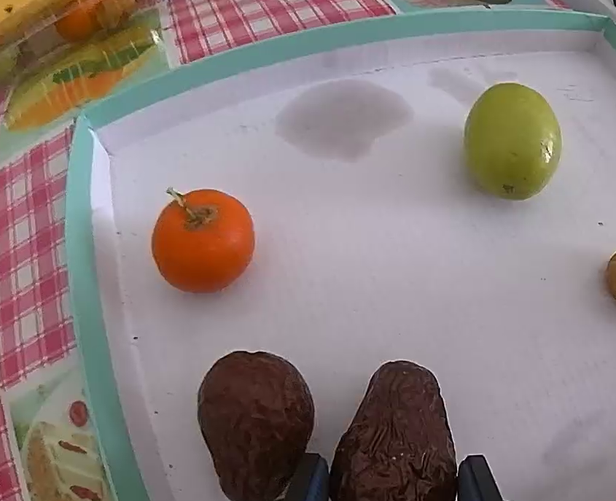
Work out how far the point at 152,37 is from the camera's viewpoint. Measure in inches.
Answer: About 9.6 inches.
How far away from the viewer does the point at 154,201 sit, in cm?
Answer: About 18.1 centimetres.
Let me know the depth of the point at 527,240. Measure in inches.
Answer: About 6.4 inches.
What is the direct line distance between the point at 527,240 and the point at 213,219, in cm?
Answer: About 11.7 centimetres.
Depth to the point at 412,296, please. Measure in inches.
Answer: About 6.0 inches.
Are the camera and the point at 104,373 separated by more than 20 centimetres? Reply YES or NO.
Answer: NO.
